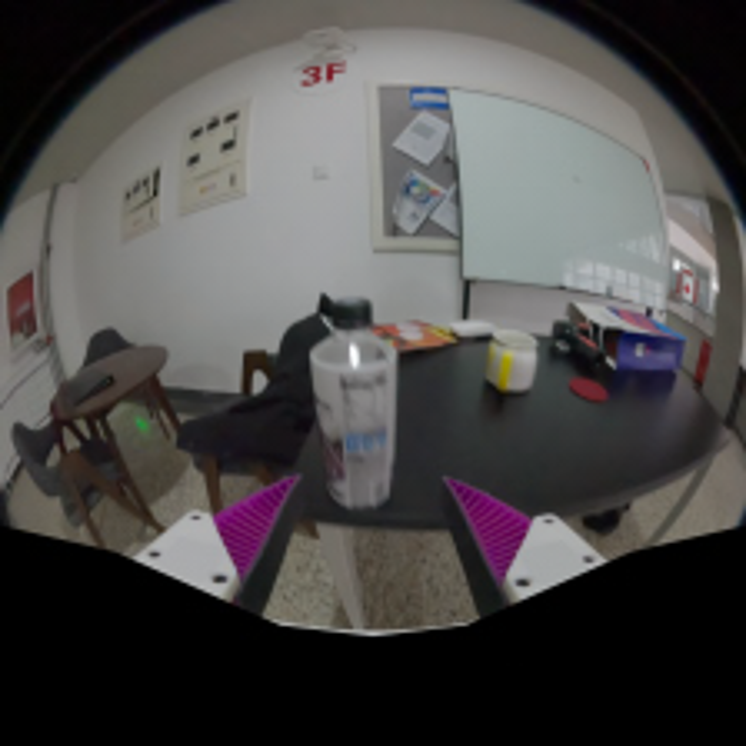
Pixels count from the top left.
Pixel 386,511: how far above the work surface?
0.0 inches

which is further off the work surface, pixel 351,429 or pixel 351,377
pixel 351,377

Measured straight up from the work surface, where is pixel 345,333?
6.7 inches

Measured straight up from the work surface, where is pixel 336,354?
6.2 inches

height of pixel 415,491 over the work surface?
0.0 inches

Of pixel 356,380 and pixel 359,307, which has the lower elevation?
pixel 356,380

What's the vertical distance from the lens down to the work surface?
9.2 inches

